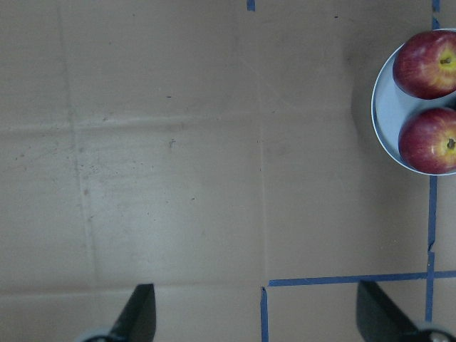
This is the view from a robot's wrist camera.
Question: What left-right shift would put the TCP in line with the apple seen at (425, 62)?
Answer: Just about 20.2 cm right.

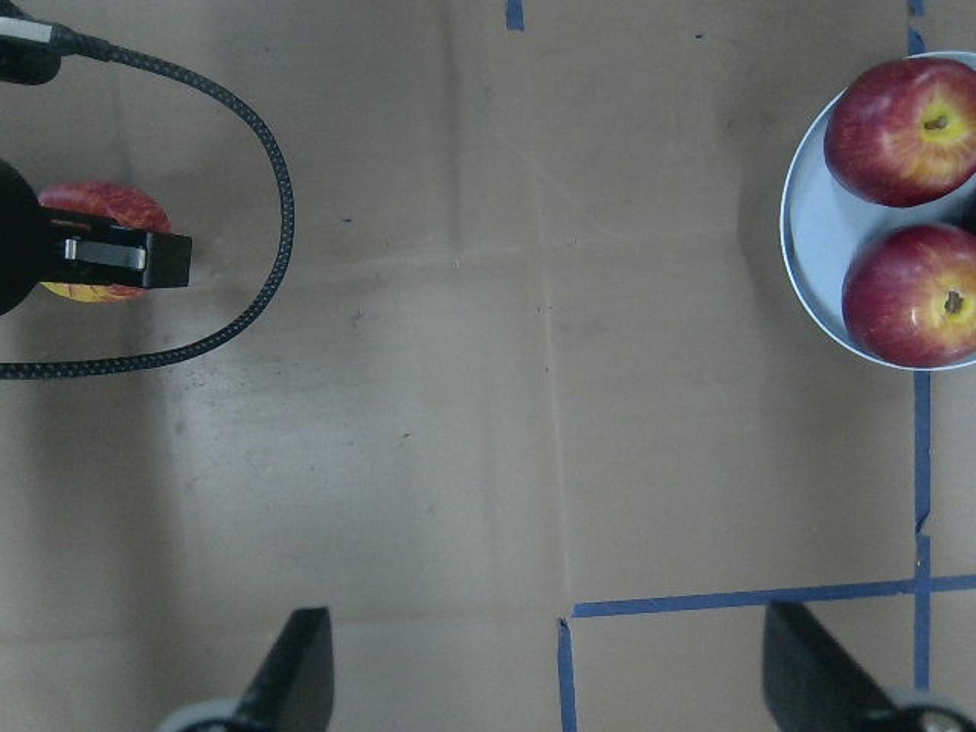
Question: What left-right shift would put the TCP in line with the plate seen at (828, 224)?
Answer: Just about 18.9 cm right.

